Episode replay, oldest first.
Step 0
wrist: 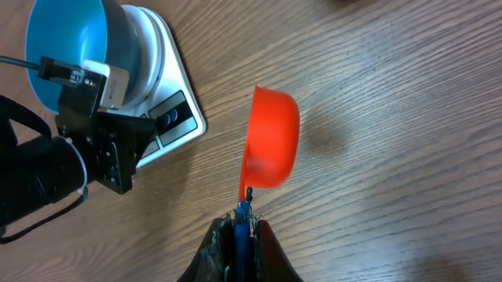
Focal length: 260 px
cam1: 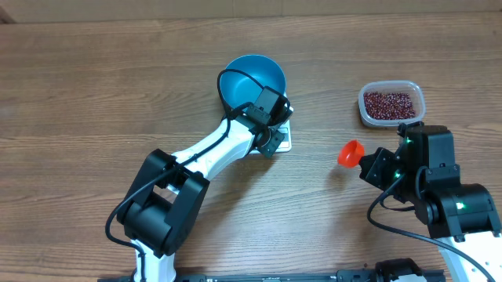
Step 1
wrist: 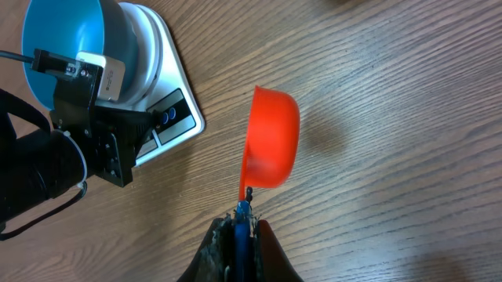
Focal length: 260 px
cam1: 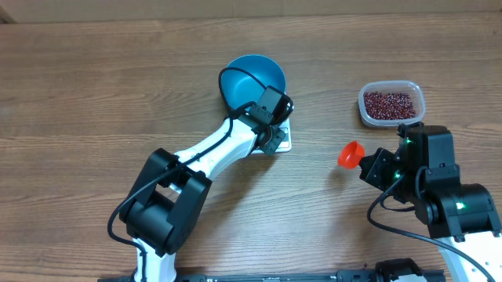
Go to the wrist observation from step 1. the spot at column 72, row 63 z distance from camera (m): 0.23
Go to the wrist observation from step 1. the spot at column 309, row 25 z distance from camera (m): 0.28
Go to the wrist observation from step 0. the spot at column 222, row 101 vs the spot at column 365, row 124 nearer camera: spot at column 365, row 124
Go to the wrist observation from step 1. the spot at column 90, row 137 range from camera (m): 0.25
